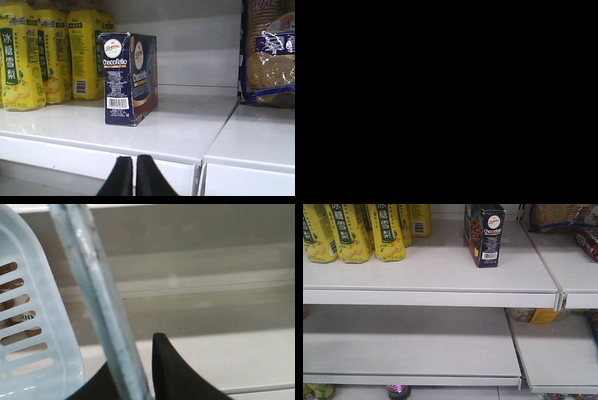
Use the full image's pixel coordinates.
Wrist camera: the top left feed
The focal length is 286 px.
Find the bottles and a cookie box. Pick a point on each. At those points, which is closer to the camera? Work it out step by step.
Bottles: at (19, 56), depth ≈ 46.7 cm
Cookie box: at (127, 77), depth ≈ 36.1 cm
Compare the depths: 36.1 < 46.7
Answer: cookie box
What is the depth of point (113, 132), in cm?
35.8
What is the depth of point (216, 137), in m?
0.33
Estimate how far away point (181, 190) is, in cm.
25.9
